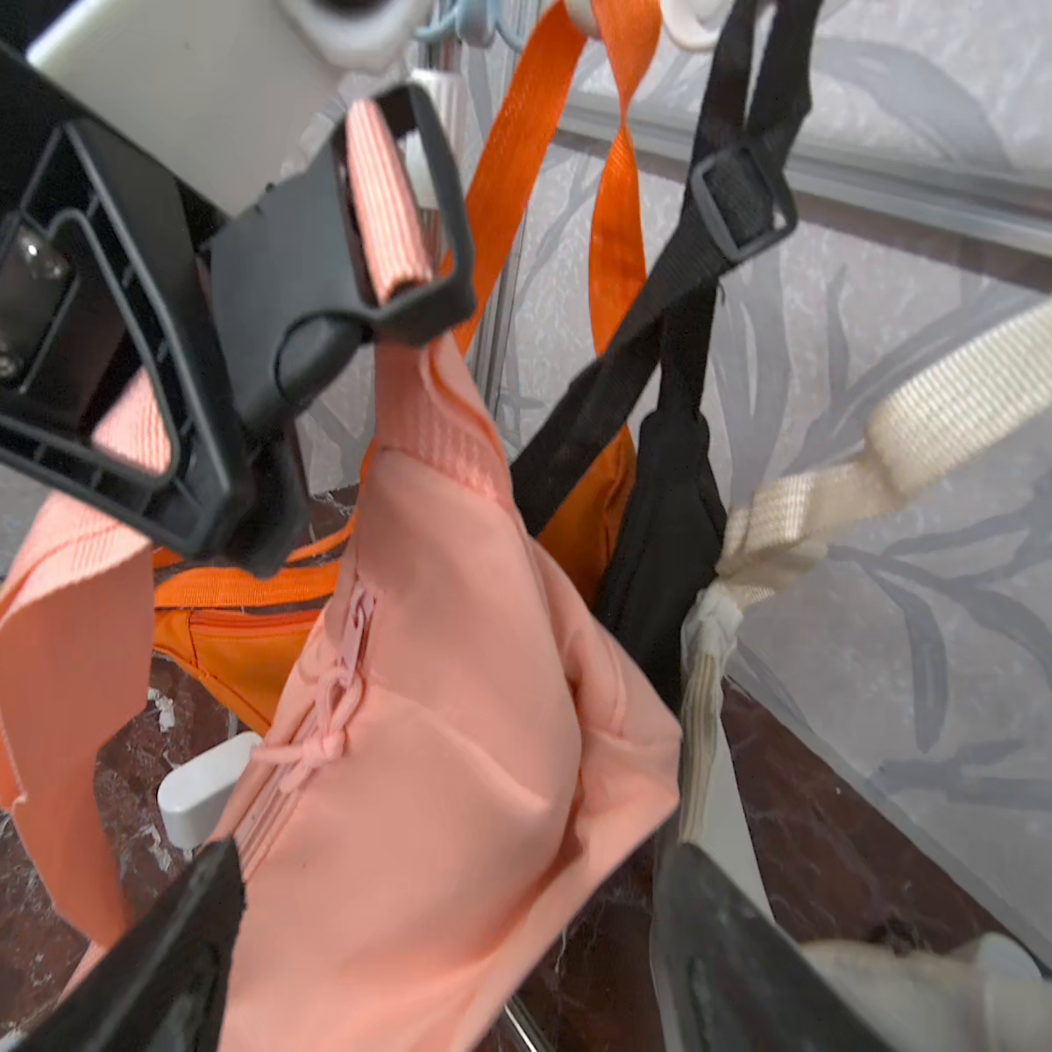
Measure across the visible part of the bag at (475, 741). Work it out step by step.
Real size ≈ 12.3 cm
Edges: (289, 679), (673, 808)
Apparent size = √((673 − 289)² + (808 − 679)²) = 405 px
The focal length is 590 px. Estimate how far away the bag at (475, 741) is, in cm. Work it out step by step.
Depth = focal length × real size / apparent size = 590 × 12.3 / 405 = 17.9 cm
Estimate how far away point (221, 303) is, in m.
0.104
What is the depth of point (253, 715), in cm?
39.1
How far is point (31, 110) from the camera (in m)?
0.105
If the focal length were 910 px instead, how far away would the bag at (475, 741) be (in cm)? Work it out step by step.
Depth = focal length × real size / apparent size = 910 × 12.3 / 405 = 27.6 cm
